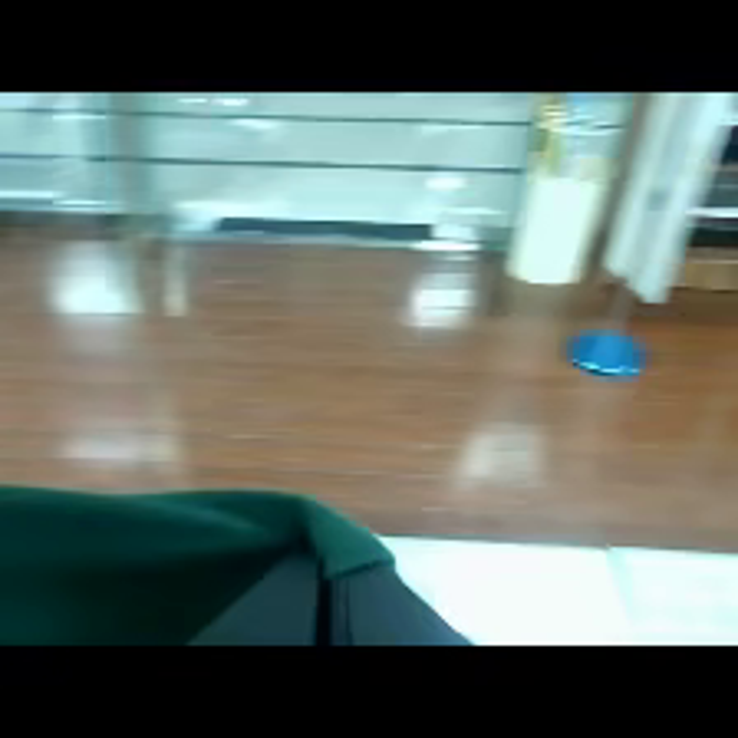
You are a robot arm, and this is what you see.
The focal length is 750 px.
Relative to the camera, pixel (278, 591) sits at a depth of 155 mm.
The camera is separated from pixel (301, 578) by 164 mm.
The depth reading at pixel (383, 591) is 156 mm.
